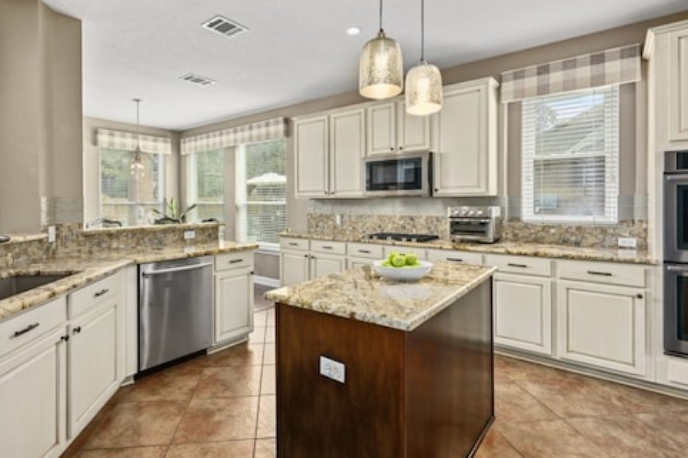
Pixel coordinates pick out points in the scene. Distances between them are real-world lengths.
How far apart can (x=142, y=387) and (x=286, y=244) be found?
2292 mm

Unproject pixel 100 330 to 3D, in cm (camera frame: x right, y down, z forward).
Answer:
(-146, 60, 224)

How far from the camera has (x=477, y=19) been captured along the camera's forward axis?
2916 mm

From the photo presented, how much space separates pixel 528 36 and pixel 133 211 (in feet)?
20.1

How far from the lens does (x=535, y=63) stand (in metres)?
3.52

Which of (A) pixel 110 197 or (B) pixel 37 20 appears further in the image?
(A) pixel 110 197

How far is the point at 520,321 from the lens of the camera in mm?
3232

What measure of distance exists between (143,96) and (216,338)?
10.9 ft

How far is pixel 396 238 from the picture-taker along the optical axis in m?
3.93

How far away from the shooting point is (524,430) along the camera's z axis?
2365 millimetres

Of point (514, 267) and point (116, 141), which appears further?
point (116, 141)

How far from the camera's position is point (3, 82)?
2410 millimetres

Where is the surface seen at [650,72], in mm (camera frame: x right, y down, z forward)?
(2148, -1120, 2874)

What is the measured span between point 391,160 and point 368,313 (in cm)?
278

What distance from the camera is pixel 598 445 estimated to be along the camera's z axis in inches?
88.5

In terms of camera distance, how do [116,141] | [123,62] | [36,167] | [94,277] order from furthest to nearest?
[116,141]
[123,62]
[36,167]
[94,277]

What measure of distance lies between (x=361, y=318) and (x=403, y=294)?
0.32 meters

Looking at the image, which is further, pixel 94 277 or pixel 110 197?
pixel 110 197

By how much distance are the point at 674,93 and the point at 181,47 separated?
144 inches

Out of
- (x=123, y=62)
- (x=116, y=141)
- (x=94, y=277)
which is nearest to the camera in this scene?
(x=94, y=277)

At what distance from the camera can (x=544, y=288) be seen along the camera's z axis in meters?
3.09

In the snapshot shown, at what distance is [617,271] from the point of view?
2845mm

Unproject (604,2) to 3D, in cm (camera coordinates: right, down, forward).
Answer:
(178, -157, 274)
